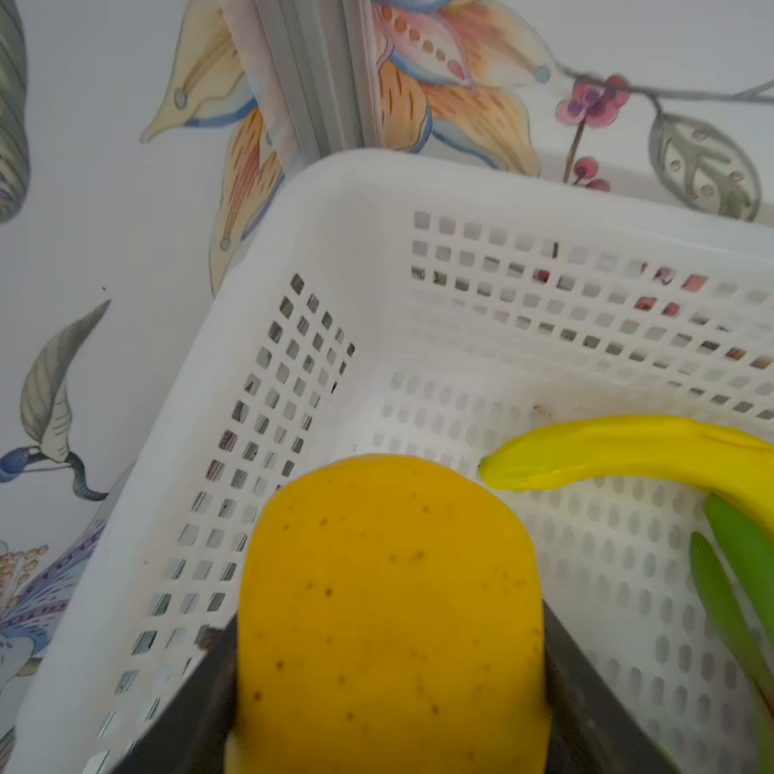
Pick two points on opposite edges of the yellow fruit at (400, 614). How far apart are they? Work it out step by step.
True span: about 4.8 cm
Edge pixels: (238, 614), (542, 614)
Span in pixels = 542 - 238 = 304 px
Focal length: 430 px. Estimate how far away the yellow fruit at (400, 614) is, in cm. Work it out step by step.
Distance from the camera = focal length * true span / span in pixels = 430 * 4.8 / 304 = 6.8 cm
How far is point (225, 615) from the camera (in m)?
0.162
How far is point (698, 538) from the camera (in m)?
0.202
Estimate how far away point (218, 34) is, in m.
0.172
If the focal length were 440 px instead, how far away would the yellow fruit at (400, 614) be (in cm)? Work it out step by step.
Distance from the camera = focal length * true span / span in pixels = 440 * 4.8 / 304 = 6.9 cm
